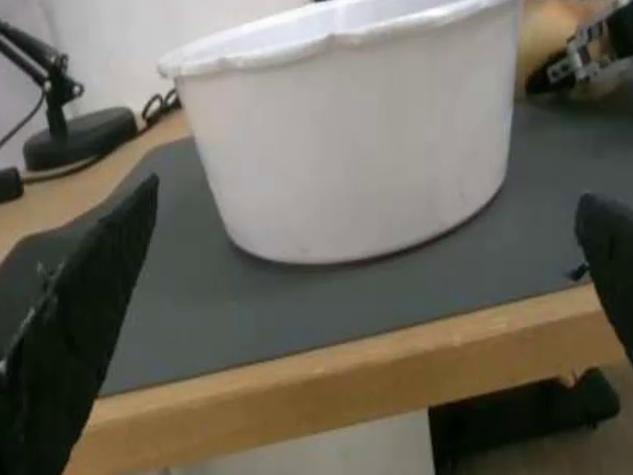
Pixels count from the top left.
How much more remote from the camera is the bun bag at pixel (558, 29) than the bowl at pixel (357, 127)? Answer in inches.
6.1 in

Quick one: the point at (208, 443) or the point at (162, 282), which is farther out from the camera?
the point at (162, 282)

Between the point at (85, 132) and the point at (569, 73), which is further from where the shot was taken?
the point at (85, 132)

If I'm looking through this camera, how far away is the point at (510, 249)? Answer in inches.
10.3 in

